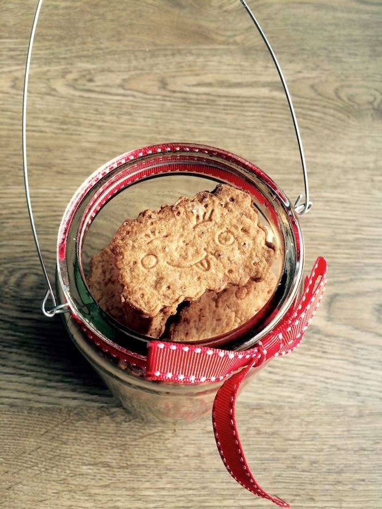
Compare the depth of the point at <49, 141> and the glass jar at <102, 225>. Which is farther? The point at <49, 141>
Let me know the depth of the jar rim. 39.9 centimeters
How far off is the ribbon tail at <232, 436> from whoever took this picture? 37.8 centimeters
The cookie with face imprint at <190, 250> — depth? 36.6 centimeters
Farther one, the point at <122, 176> or the point at <277, 419>? The point at <277, 419>
